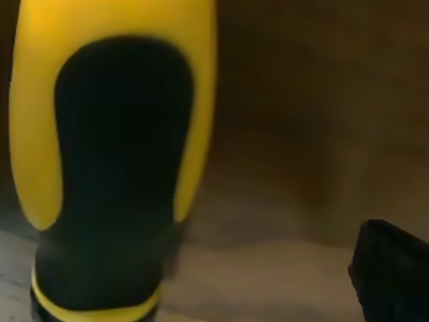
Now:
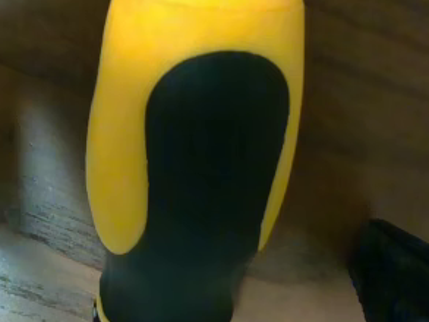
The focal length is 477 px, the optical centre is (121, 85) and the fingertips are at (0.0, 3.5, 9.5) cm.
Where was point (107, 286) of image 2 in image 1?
[39, 260]
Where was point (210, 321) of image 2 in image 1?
[134, 288]
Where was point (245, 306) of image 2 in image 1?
[184, 271]
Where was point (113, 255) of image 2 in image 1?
[40, 232]
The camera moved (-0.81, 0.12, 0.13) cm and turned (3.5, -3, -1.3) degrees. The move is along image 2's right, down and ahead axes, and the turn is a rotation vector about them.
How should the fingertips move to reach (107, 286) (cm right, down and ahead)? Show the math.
Match in image 1: (39, 260)
Lens distortion: small
Without the rotation = (39, 260) rotated by (-3.5, 3, 1.3) degrees = (58, 291)
Disparity in x = 58 - 107 = -49 px
Pixels from centre = 58 - 121 = -63 px
Depth = (focal length · move right - pixels from centre · move ahead) / disparity = (477 · (-0.81) - (-63) · 0.13) / (-49) = (-386.37 - (-8.19)) / (-49) = -378.18 / (-49) = 7.7 cm
Right of the camera = (x - centre x) · depth / focal length = (107 - 121) · 7.7 / 477 = -0.2 cm
Down from the camera = (y - centre y) · depth / focal length = (286 - 85) · 7.7 / 477 = 3.2 cm
From the fingertips = (right, down, depth) - fingertips = (-0.2, 3.2, 7.7) - (0.0, 3.5, 9.5) = (-0.2, -0.3, -1.8) cm
Between the fingers? yes
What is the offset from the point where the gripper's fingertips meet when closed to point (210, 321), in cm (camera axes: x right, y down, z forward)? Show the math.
Match in image 1: (134, 288)
Lens distortion: small
Without the rotation = (134, 288) rotated by (-3.5, 3, 1.3) degrees = (155, 325)
Disparity in x = 155 - 210 = -55 px
Pixels from centre = 155 - 121 = 34 px
Depth = (focal length · move right - pixels from centre · move ahead) / disparity = (477 · (-0.81) - 34 · 0.13) / (-55) = (-386.37 - 4.42) / (-55) = -390.79 / (-55) = 7.1 cm
Right of the camera = (x - centre x) · depth / focal length = (210 - 121) · 7.1 / 477 = 1.3 cm
Down from the camera = (y - centre y) · depth / focal length = (321 - 85) · 7.1 / 477 = 3.5 cm
From the fingertips = (right, down, depth) - fingertips = (1.3, 3.5, 7.1) - (0.0, 3.5, 9.5) = (1.3, 0.0, -2.4) cm
Between the fingers? yes
